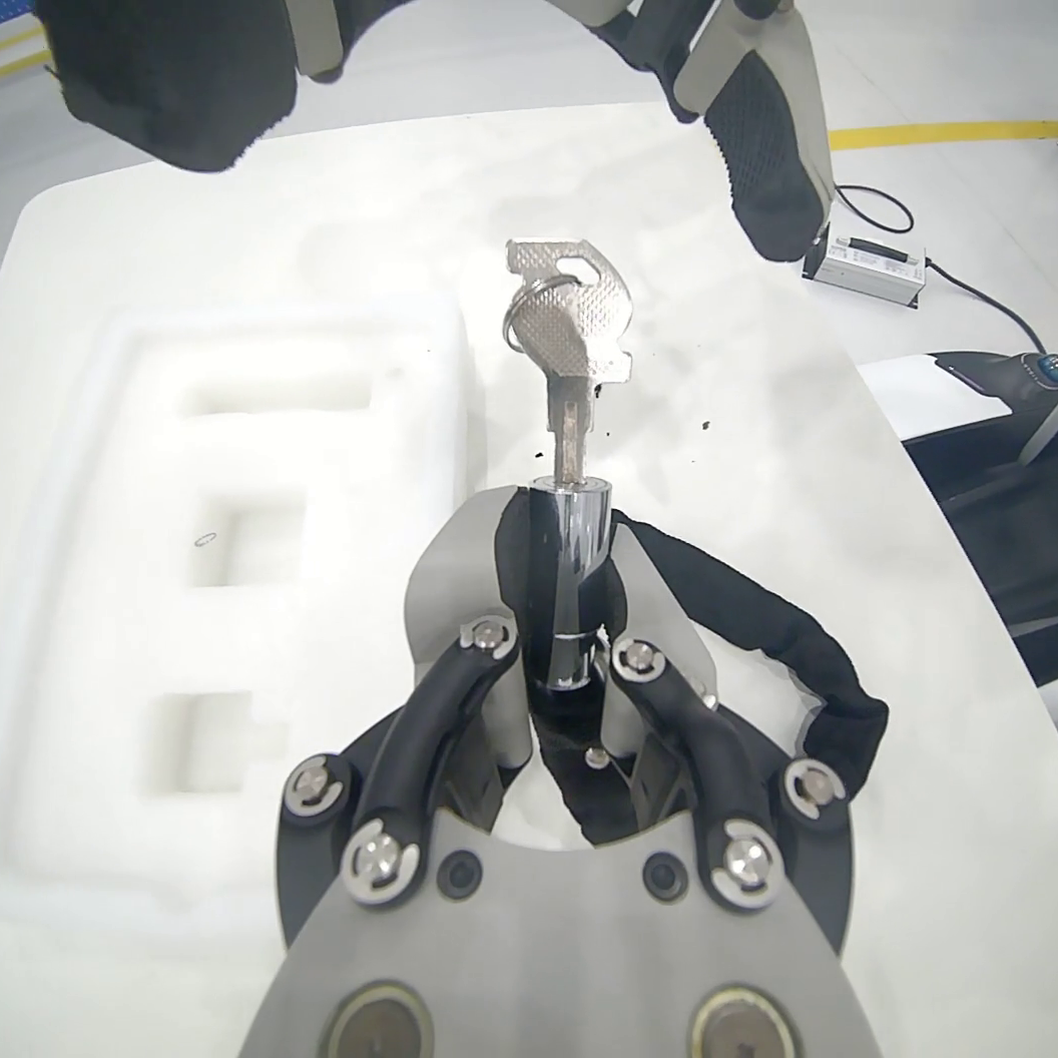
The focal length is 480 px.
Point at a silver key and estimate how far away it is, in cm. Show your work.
Pixel: (562, 321)
Opposite edges: (567, 241), (567, 485)
Span in the image = 485 − 241 = 244 px
Actual span ≈ 4.7 cm
Distance = focal length × actual span / span in the image = 480 × 4.7 / 244 = 9.2 cm
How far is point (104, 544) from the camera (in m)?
0.22
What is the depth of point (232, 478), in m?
0.24
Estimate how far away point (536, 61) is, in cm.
149.6
